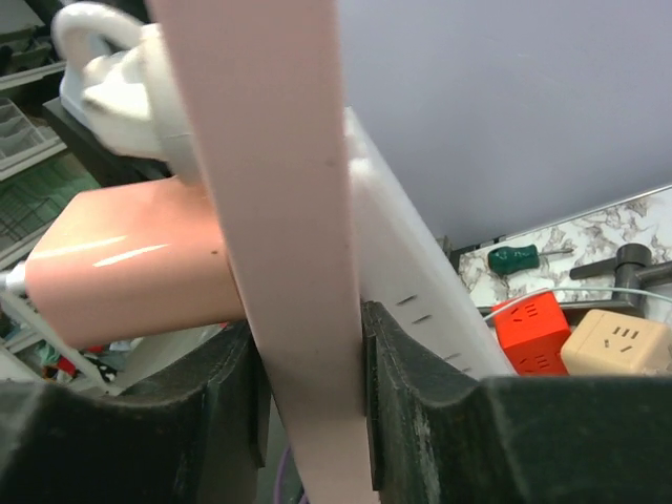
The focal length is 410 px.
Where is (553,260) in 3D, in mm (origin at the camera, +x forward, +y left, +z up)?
(499, -262, -8)

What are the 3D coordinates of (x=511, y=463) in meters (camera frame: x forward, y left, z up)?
(0.033, -0.014, -0.017)

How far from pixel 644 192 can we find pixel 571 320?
24.5cm

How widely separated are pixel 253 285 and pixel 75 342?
6.4cm

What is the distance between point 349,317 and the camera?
0.332 ft

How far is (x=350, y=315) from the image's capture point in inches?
3.97

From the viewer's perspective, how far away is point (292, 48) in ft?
0.216

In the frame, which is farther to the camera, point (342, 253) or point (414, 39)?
point (414, 39)

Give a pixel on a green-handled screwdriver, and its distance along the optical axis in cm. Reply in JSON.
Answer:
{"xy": [516, 257], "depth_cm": 50.9}

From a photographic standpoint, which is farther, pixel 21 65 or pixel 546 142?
pixel 21 65

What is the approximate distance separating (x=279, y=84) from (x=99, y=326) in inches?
3.46

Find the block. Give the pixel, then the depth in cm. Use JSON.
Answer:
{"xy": [127, 273], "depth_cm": 10.9}

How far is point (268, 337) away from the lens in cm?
10.2

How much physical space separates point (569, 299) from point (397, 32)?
0.388 metres

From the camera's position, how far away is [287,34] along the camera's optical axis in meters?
0.065

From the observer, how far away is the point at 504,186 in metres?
0.605

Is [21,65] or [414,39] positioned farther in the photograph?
[21,65]

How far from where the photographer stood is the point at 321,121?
2.86 inches

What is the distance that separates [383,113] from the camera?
0.596m

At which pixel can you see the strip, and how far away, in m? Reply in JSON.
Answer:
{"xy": [277, 188], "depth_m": 0.079}
